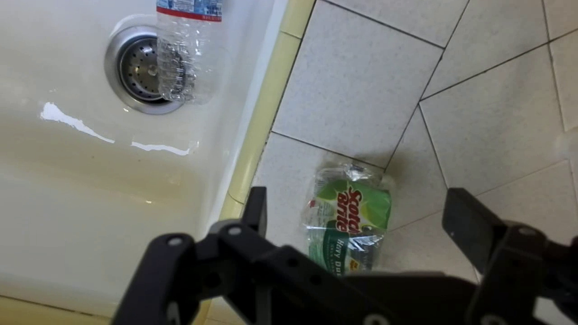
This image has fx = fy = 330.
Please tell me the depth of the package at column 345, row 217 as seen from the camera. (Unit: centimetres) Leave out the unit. 27.6
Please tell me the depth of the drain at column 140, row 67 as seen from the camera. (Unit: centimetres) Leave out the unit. 44.1
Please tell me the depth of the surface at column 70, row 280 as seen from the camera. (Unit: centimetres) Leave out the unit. 46.3
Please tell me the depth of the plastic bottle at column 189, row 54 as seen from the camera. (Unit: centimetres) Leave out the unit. 41.3
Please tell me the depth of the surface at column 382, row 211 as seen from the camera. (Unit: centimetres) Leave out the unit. 26.8
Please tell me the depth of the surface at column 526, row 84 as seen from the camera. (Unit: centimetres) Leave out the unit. 27.0
